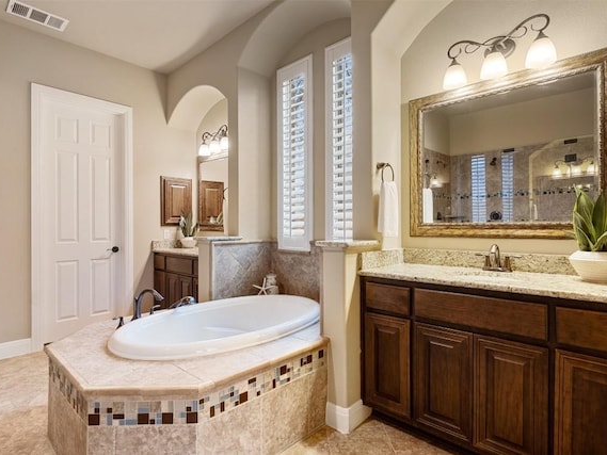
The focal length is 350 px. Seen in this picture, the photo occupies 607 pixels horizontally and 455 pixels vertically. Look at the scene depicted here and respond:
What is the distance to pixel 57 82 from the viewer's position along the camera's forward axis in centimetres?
338

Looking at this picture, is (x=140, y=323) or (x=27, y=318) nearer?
(x=140, y=323)

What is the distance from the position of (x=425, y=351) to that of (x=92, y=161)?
11.9ft

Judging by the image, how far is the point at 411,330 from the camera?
1875 mm

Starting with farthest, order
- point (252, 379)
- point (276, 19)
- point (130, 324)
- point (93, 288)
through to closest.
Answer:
point (93, 288) > point (276, 19) > point (130, 324) > point (252, 379)

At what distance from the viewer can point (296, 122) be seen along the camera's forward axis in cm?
320

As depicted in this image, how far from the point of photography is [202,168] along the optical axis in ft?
14.2

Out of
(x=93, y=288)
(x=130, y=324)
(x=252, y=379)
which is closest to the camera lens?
(x=252, y=379)

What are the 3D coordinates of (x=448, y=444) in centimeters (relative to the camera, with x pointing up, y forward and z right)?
(-116, 183, 77)

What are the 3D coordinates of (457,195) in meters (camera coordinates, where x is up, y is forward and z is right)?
(0.21, 2.26, 1.01)

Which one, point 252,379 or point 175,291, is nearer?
point 252,379

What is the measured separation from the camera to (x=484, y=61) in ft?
6.72

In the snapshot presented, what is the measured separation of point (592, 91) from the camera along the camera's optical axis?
70.4 inches

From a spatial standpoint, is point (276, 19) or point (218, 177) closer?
point (276, 19)

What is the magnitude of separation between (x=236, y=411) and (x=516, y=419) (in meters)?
1.26

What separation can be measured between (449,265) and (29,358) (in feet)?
11.8

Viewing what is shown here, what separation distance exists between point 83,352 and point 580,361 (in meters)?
2.31

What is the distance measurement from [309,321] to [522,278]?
125cm

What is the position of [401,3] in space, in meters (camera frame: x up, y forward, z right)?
(1.38, 2.13, 0.61)

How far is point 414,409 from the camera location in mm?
1866

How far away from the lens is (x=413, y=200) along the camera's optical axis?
2440mm

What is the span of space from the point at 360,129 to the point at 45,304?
3314 mm

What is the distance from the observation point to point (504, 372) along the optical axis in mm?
1563
